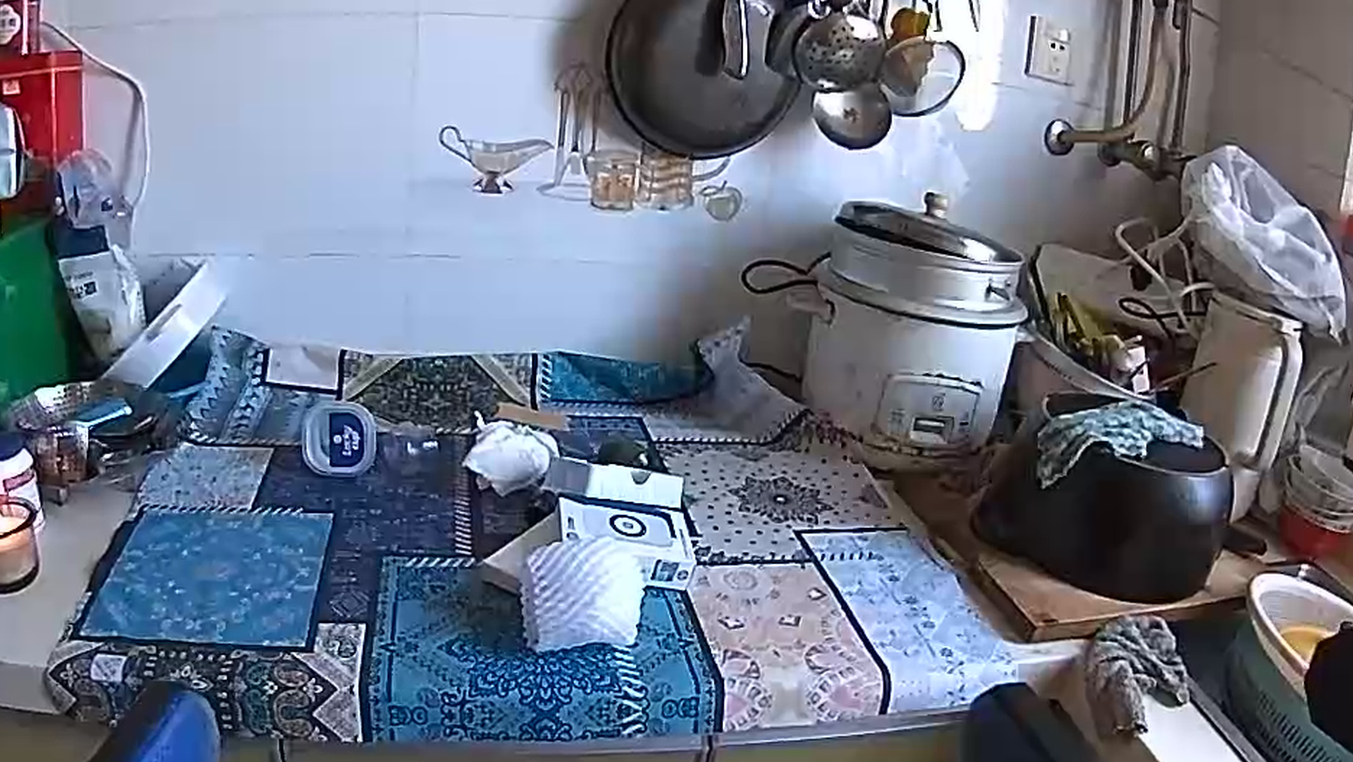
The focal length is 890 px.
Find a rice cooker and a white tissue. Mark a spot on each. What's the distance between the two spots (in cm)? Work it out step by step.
Rice cooker: pixel (920, 313), depth ≈ 86.8 cm
White tissue: pixel (583, 587), depth ≈ 62.0 cm
Difference across the image ≈ 41.6 cm
Depth difference = 86.8 - 62.0 = 24.8 cm
Straight-line distance = √(difference across the image² + depth difference²) = √(41.6² + 24.8²) = 48.4 cm
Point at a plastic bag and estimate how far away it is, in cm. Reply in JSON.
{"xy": [1256, 234], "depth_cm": 76.0}
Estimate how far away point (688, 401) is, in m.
1.103
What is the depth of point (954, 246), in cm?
85.3
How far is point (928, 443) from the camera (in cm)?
91.8
